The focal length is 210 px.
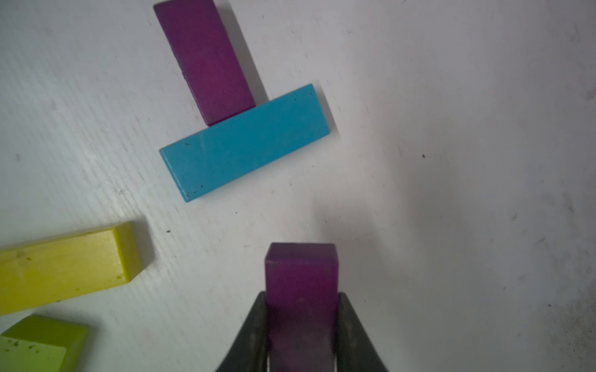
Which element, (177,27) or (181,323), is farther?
(181,323)

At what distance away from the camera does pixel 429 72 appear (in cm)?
15.7

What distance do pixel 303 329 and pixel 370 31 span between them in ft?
0.562

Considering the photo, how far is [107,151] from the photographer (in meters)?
0.116

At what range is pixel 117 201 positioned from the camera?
11.8cm

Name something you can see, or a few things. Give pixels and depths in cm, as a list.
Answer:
- short purple block [301,267]: 8.0 cm
- teal block [245,141]: 11.8 cm

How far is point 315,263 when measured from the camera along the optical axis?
8.0 cm

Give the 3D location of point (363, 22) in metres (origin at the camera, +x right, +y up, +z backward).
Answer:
(0.044, 0.103, -0.143)

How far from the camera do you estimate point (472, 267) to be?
0.586ft

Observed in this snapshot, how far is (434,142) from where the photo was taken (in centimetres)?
16.2

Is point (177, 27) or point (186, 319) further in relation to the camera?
point (186, 319)

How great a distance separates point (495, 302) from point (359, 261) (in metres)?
0.144

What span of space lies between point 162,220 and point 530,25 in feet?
1.034

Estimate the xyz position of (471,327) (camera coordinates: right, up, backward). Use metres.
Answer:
(0.151, -0.117, -0.183)

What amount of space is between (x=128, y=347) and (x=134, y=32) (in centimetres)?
17.0

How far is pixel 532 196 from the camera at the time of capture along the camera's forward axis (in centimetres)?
18.8

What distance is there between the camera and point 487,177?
176mm
